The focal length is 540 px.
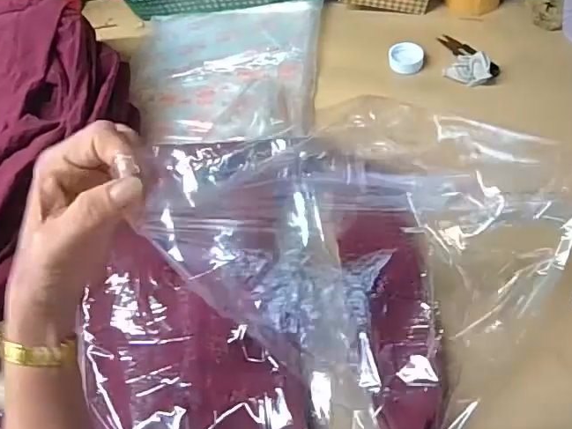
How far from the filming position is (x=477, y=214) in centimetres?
41.3

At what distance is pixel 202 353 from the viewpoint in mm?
449

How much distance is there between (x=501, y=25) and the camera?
64.1cm

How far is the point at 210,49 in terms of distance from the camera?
0.678 m
